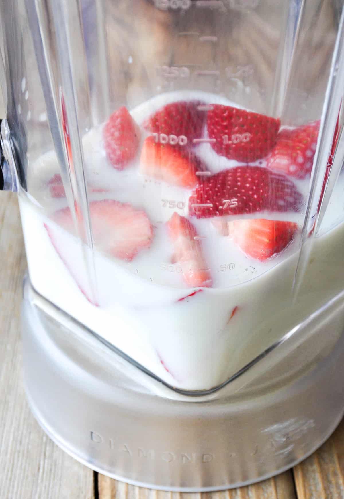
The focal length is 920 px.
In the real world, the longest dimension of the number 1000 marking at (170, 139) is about 1.2 centimeters.
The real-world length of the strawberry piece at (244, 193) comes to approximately 4.1 centimeters.
